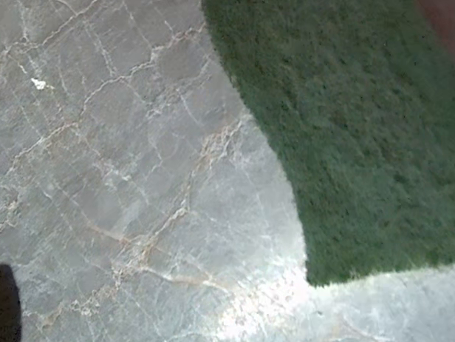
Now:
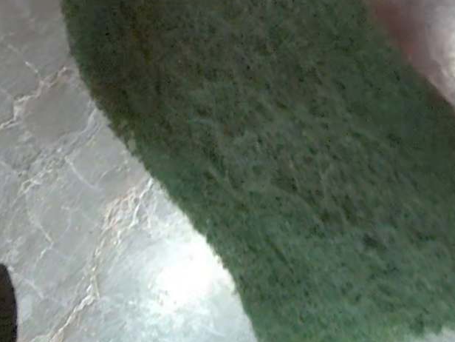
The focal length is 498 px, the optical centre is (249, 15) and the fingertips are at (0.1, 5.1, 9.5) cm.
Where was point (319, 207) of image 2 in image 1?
[362, 144]
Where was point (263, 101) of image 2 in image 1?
[329, 57]
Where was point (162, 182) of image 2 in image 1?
[251, 109]
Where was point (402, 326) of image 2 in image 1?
[420, 254]
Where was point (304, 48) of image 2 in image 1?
[363, 21]
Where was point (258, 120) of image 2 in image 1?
[325, 71]
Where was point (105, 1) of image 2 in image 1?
out of view
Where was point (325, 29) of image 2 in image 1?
[379, 9]
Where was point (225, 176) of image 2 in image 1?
[296, 110]
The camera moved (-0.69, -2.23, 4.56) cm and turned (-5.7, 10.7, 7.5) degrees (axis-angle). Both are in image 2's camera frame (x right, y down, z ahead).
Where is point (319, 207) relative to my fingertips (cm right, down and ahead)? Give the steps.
Match in image 1: (362, 144)
Lens distortion: small
Without the rotation = (362, 144) rotated by (5.7, -10.7, -7.5) degrees = (278, 81)
Parallax in y = 81 - 207 = -126 px
Pixels from centre = 81 - 15 = 66 px
Depth = (focal length * move down - pixels from centre * move ahead) / parallax = (498 * (-2.23) - 66 * 4.56) / (-126) = (-1110.54 - 300.96) / (-126) = -1411.5 / (-126) = 11.2 cm
Right of the camera: about 1.6 cm
Down from the camera: about 4.0 cm
Offset = (right, down, depth) - fingertips = (1.6, 4.0, 11.2) - (0.1, 5.1, 9.5) = (1.5, -1.1, 1.7) cm
Would the fingertips close on that exact spot? no
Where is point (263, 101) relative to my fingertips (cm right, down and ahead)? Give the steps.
Match in image 1: (329, 57)
Lens distortion: small
Without the rotation = (329, 57) rotated by (5.7, -10.7, -7.5) degrees = (237, 3)
Parallax in y = 3 - 101 = -98 px
Pixels from centre = 3 - 15 = -12 px
Depth = (focal length * move down - pixels from centre * move ahead) / parallax = (498 * (-2.23) - (-12) * 4.56) / (-98) = (-1110.54 - (-54.72)) / (-98) = -1055.82 / (-98) = 10.8 cm
Right of the camera: about 0.3 cm
Down from the camera: about 1.7 cm
Offset = (right, down, depth) - fingertips = (0.3, 1.7, 10.8) - (0.1, 5.1, 9.5) = (0.2, -3.4, 1.3) cm
Would the fingertips close on that exact spot? no
